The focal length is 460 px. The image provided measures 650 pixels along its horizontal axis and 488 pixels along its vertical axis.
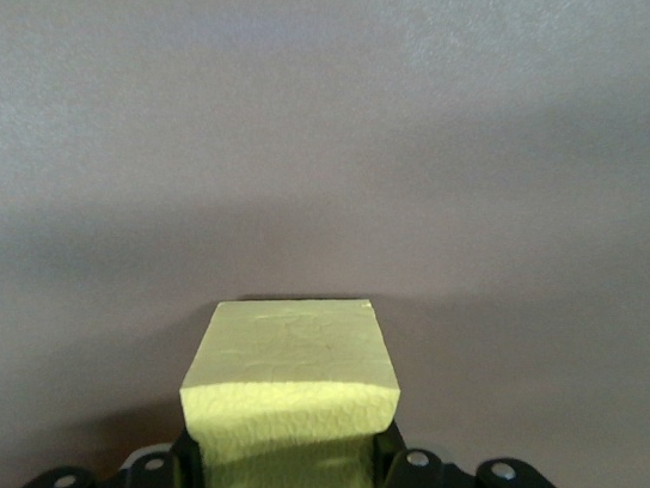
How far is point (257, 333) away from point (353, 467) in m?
0.049

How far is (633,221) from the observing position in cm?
18.5

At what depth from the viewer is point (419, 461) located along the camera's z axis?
113mm

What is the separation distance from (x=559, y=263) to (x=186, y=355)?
6.27 inches

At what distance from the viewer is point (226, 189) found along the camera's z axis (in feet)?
0.574

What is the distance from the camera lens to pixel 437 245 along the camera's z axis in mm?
185

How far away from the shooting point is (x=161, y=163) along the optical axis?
17.2 centimetres

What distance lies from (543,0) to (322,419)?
6.29 inches

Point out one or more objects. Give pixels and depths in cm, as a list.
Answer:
- yellow block [289,407]: 12.0 cm

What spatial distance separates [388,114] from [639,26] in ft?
0.314

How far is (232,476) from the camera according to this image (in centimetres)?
12.4

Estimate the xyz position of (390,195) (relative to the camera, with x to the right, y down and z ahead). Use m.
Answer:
(0.025, -0.019, 0.179)

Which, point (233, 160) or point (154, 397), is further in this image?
point (154, 397)

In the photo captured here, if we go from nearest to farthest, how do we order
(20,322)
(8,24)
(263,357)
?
(263,357) < (8,24) < (20,322)

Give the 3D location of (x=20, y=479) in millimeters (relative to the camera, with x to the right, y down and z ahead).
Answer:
(-139, 107, 209)

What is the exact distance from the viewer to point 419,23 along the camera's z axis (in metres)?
0.164

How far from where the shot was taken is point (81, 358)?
7.61 inches
